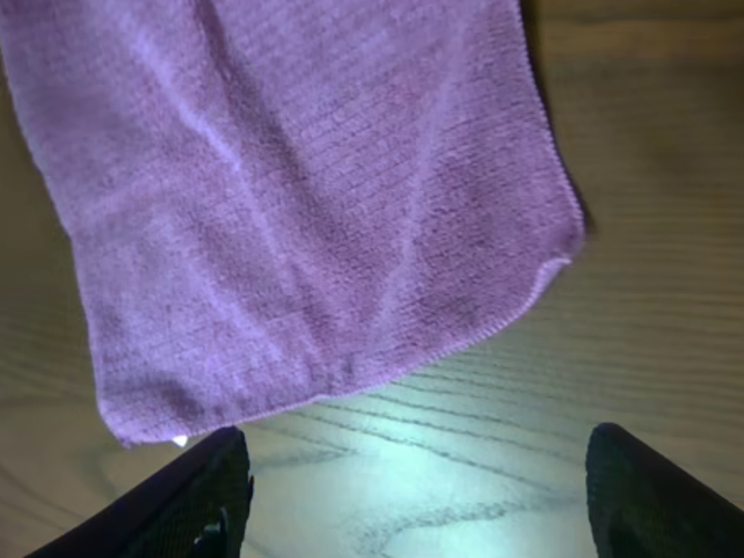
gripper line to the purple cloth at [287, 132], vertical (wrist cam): up by 0.025m
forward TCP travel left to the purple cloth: 0.196m
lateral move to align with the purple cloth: left by 0.063m
